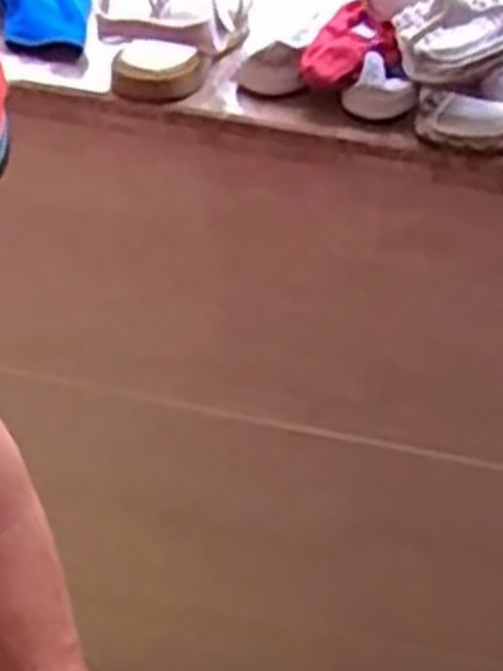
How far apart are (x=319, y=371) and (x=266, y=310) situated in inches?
2.96

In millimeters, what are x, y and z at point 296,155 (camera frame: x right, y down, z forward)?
(32, -124, 760)

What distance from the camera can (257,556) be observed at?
3.573ft

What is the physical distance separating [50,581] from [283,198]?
0.43 metres

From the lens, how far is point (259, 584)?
43.55 inches

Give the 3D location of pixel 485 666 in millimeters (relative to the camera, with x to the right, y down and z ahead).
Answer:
(242, 342, 1073)

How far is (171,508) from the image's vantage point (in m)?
1.06

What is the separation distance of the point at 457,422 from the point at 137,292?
11.48 inches

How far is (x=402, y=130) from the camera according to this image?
73.2 cm

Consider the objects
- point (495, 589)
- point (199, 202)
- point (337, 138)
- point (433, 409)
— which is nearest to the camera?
point (337, 138)

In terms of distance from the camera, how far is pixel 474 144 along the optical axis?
73.2 centimetres

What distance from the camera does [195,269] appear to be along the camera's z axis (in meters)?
0.86

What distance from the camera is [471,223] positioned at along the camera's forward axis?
771 mm

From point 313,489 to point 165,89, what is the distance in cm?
41.2

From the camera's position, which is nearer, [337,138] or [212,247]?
[337,138]

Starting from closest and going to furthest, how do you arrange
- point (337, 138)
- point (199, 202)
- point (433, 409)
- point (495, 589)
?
point (337, 138), point (199, 202), point (433, 409), point (495, 589)

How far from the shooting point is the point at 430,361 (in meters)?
0.88

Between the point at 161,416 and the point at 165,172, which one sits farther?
the point at 161,416

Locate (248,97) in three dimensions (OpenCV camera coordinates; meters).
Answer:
(-0.001, -0.166, 0.781)

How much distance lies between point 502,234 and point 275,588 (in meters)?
0.50

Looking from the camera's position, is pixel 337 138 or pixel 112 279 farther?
pixel 112 279

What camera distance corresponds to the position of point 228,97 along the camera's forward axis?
803 millimetres

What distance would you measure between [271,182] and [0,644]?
1.507 ft
